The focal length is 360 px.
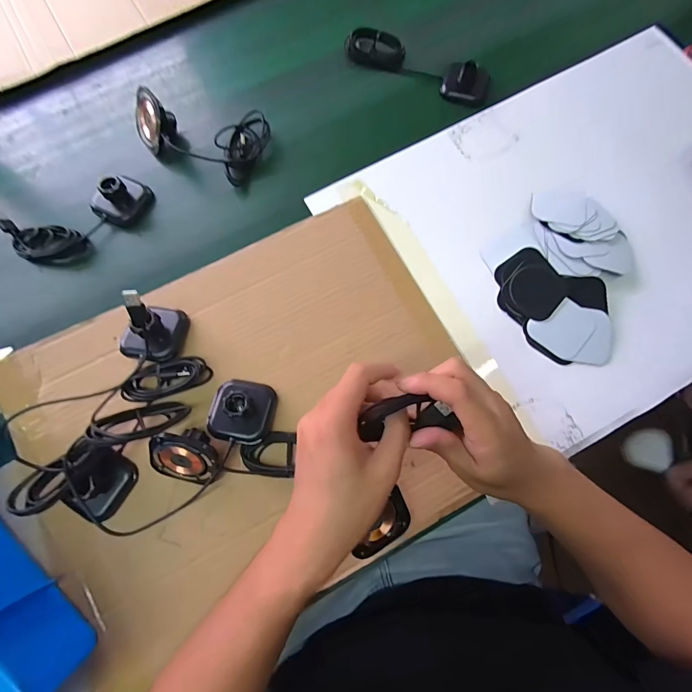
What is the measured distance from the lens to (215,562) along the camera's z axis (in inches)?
12.65

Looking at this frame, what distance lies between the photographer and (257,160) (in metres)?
0.440

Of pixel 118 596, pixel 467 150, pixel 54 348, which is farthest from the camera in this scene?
pixel 467 150

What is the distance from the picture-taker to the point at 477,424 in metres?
0.233

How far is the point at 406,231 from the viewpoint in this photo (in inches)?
15.67

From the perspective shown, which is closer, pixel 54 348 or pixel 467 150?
pixel 54 348

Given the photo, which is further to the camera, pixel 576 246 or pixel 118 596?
pixel 576 246

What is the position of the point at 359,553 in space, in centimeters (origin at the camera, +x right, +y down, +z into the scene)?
(1.1, 17.8, 30.7)

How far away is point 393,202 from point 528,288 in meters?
0.183

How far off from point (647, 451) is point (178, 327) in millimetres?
634

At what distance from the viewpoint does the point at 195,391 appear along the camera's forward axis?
377 mm

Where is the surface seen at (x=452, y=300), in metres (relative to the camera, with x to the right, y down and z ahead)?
(0.115, -0.049, 0.387)

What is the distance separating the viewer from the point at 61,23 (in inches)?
19.09

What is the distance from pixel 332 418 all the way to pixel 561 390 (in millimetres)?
265

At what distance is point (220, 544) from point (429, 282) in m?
0.331

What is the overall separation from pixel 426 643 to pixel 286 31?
834 mm

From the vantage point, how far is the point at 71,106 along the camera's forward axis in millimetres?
469

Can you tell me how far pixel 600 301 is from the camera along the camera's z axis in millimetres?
374

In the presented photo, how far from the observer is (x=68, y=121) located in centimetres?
46.3

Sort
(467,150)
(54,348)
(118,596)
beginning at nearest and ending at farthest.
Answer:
1. (118,596)
2. (54,348)
3. (467,150)

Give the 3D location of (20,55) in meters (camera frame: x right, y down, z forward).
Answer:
(-0.429, -0.384, 0.471)

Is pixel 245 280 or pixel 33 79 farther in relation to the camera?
pixel 33 79

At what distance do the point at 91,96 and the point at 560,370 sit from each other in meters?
0.663
